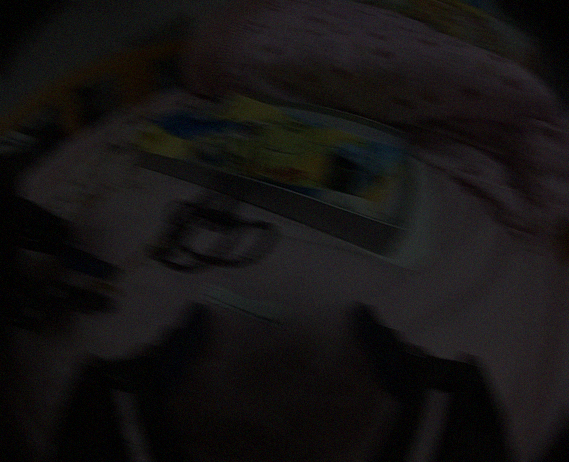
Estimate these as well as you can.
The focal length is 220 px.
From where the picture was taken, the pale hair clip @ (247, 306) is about 13 cm away.
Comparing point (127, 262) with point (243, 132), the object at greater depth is point (243, 132).
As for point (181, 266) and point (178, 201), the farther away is point (178, 201).
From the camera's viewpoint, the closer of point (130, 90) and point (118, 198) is point (118, 198).
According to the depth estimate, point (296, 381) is 10 cm from the camera.
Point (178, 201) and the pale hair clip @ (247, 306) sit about 14 cm from each other.
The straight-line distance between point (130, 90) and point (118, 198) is 48 cm.
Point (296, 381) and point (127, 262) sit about 16 cm from each other.
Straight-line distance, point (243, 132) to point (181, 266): 26 cm.
